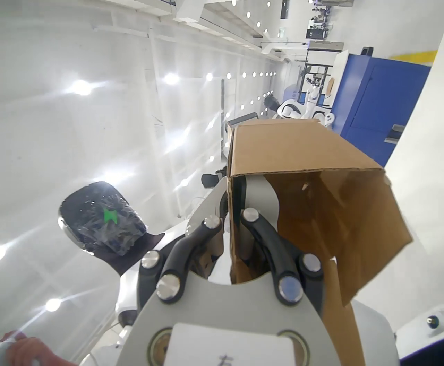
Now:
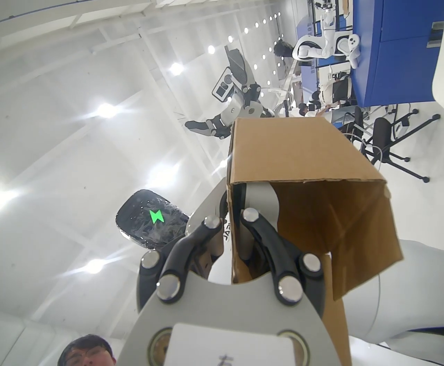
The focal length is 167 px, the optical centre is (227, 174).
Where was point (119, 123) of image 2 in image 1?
[92, 105]
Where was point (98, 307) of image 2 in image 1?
out of view
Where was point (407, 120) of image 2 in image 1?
hidden
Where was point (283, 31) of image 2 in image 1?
[273, 88]
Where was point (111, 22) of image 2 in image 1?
[126, 10]
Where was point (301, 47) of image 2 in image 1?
[286, 107]
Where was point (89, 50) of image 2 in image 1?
[91, 24]
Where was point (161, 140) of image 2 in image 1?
[131, 139]
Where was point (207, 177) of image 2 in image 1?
[164, 192]
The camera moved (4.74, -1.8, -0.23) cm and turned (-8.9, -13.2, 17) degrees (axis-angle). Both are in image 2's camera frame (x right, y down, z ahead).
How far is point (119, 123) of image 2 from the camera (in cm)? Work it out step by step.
In image 1: (92, 105)
Lens distortion: too large to triangulate
Estimated depth ≈ 306.8 cm
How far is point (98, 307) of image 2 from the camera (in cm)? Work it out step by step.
In image 1: out of view, so can't triangulate
Estimated depth ≈ 289.5 cm
